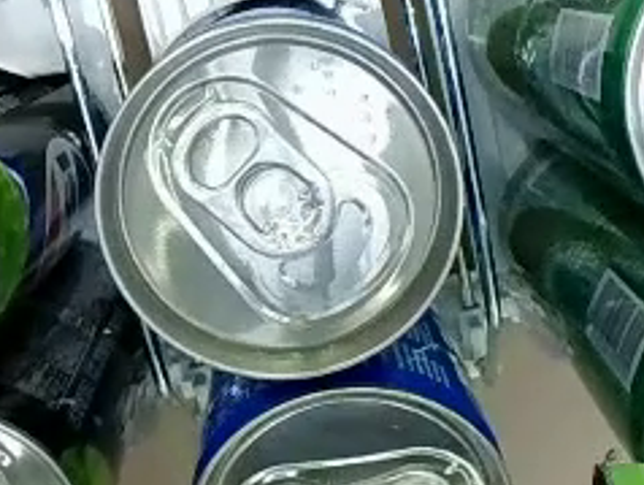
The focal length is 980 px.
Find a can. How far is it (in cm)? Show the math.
Pixel: (280, 182)
Endpoints: (151, 72), (408, 328)
Apparent span = sqrt((408 - 151)**2 + (328 - 72)**2) = 363 px
Actual span ~ 5.0 cm
Distance from the camera = focal length * actual span / apparent span = 980 * 5.0 / 363 = 13.5 cm
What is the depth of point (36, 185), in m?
0.185
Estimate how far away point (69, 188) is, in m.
0.210
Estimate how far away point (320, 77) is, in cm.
13.1
